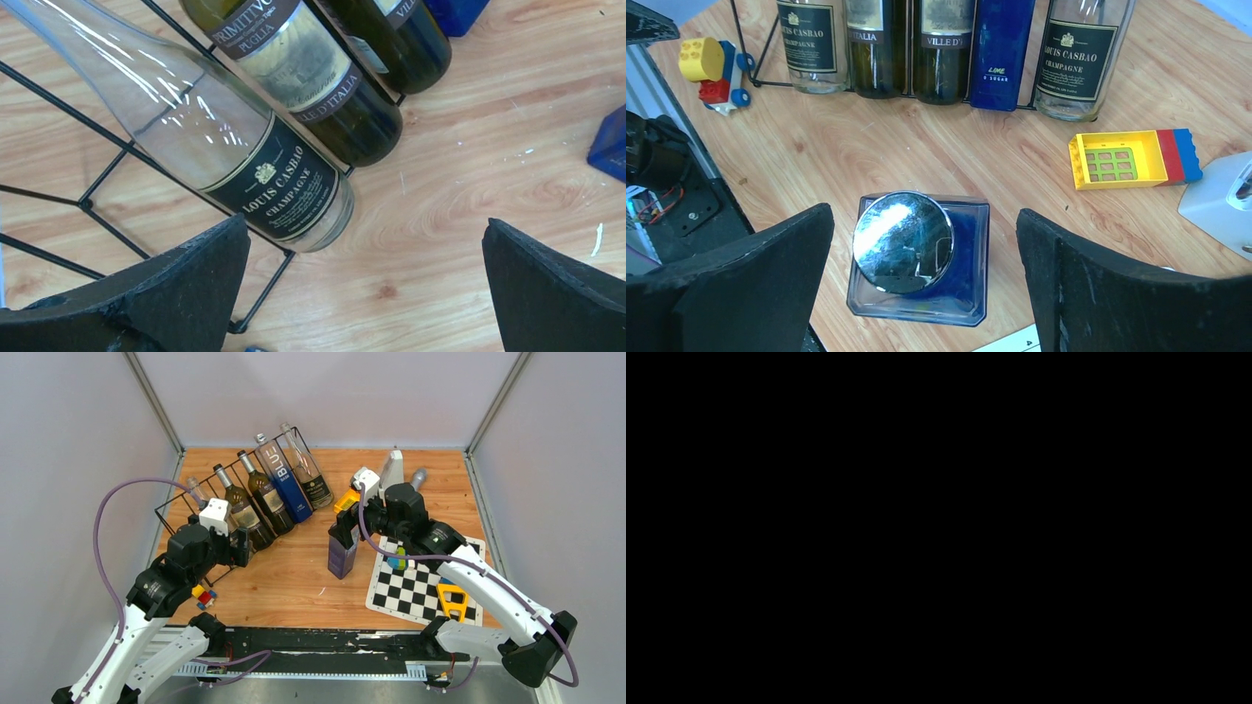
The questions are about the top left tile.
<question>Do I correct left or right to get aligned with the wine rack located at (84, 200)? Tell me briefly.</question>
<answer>Going by the photo, left.</answer>
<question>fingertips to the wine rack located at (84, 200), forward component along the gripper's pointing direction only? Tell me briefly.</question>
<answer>About 5.7 inches.</answer>
